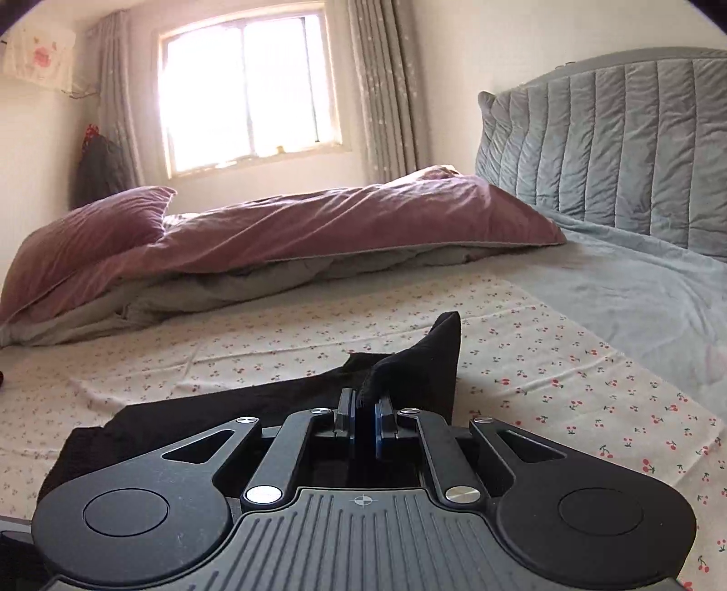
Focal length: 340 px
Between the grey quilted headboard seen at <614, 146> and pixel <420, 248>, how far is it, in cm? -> ~72.3 cm
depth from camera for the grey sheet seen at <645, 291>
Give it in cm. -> ~50.4 cm
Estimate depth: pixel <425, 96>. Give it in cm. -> ~213.6 cm
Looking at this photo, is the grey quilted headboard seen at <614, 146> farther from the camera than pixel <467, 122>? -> No
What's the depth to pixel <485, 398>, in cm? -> ~33.5 cm
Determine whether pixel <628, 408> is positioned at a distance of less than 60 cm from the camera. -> Yes
